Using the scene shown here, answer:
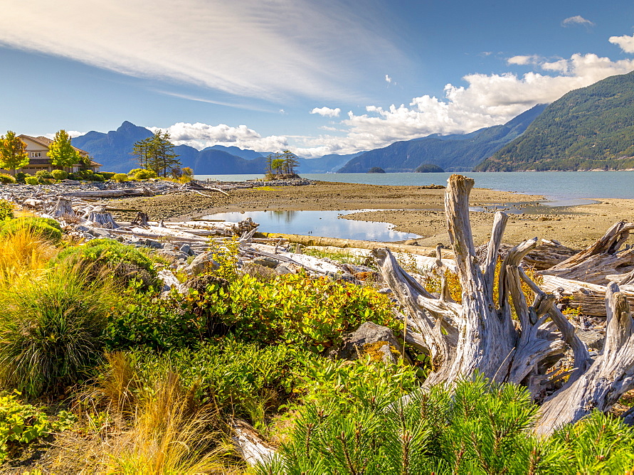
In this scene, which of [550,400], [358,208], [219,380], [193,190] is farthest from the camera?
[193,190]

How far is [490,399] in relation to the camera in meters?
1.73

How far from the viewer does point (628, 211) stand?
94.2 feet

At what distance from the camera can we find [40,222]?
9.28m

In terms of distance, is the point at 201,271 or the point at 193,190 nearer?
the point at 201,271

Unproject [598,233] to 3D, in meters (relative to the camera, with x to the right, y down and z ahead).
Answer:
(14.51, -0.19, 19.30)

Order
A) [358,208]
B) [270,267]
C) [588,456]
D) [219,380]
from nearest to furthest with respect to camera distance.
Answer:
[588,456]
[219,380]
[270,267]
[358,208]

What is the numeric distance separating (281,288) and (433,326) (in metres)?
2.44

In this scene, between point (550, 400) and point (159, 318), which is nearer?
point (550, 400)

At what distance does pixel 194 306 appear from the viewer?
5.19 metres

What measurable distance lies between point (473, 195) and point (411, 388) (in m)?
46.8

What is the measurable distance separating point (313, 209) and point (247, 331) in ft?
101

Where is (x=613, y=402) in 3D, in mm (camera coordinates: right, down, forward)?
(2202, 1231, 2779)

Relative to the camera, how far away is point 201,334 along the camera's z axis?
16.2 ft

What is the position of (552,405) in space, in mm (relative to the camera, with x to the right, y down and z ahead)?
(1846, 1323, 2920)

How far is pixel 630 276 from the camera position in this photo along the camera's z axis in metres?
7.34

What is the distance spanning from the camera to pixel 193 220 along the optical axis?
80.2 feet

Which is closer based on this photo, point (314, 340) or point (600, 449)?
point (600, 449)

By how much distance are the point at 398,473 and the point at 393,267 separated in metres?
2.99

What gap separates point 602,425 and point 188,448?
8.92 feet

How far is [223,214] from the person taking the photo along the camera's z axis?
30846 millimetres

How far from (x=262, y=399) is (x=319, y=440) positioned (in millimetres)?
2294

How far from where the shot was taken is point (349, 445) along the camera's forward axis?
157 cm
